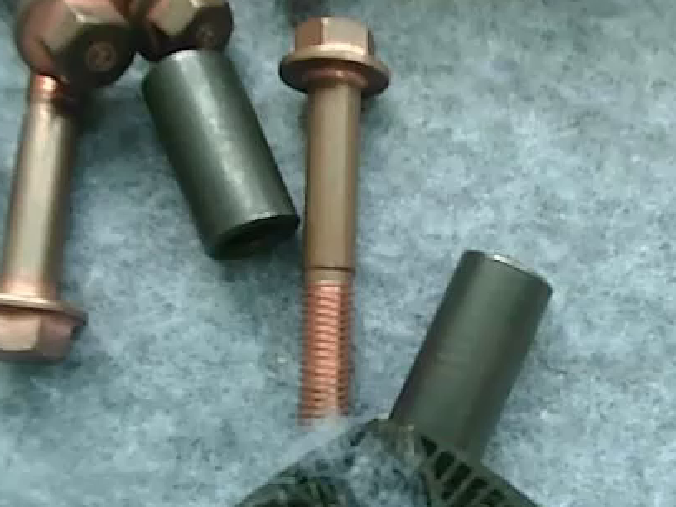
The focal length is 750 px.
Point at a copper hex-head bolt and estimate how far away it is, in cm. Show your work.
Pixel: (333, 67)
Opposite edges: (331, 17), (351, 356)
Span in the image = √((351 - 331)² + (356 - 17)²) = 340 px
True span ≈ 6.1 cm
Distance = focal length · true span / span in the image = 750 · 6.1 / 340 = 13.5 cm
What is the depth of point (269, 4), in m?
0.15
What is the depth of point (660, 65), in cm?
14.9
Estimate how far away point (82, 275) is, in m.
0.14
